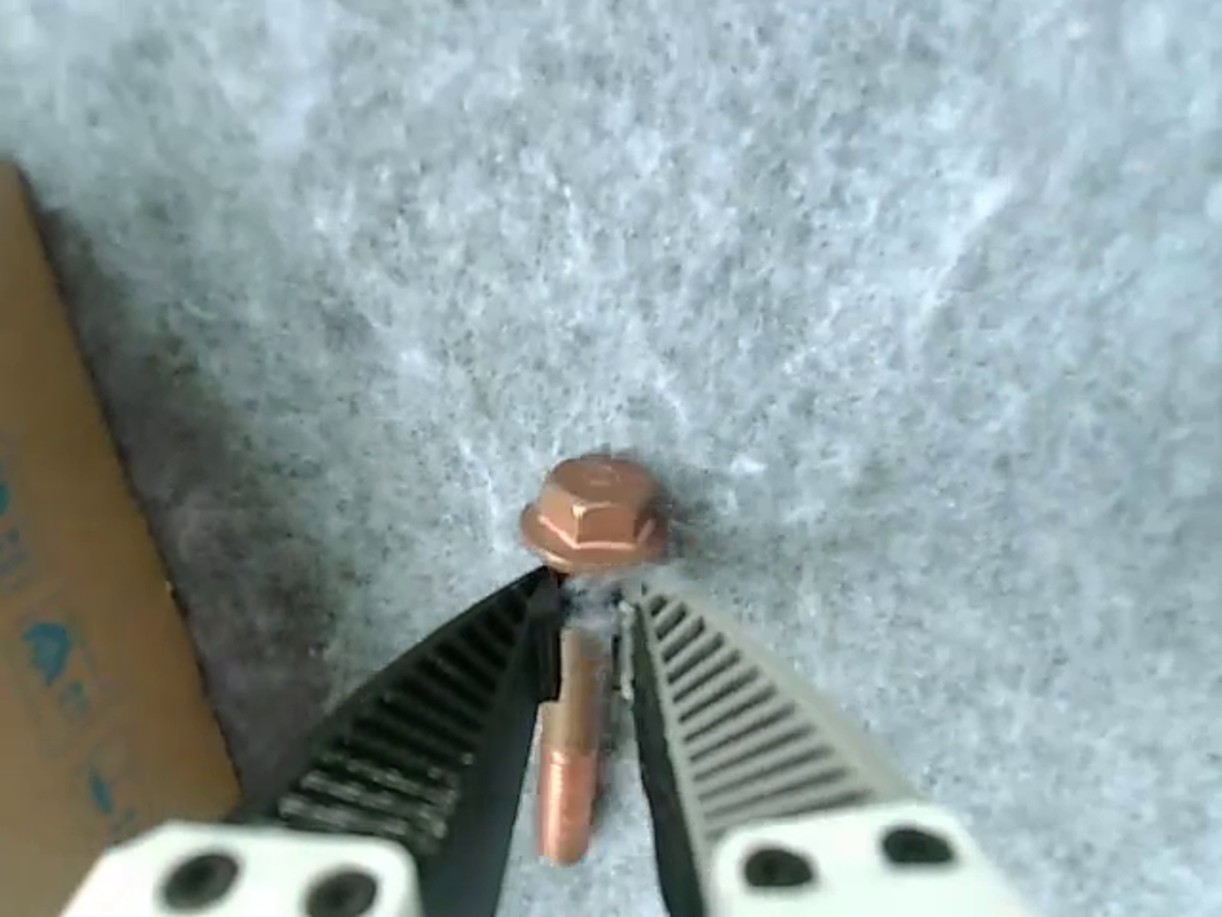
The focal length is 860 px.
Jaw opening for the copper bolt near (592, 520) (inches)? Format: JSON
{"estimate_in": 0.7}
In this picture, how far from the camera is the copper bolt near (592, 520) (inches)? Format: JSON
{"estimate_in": 4.4}
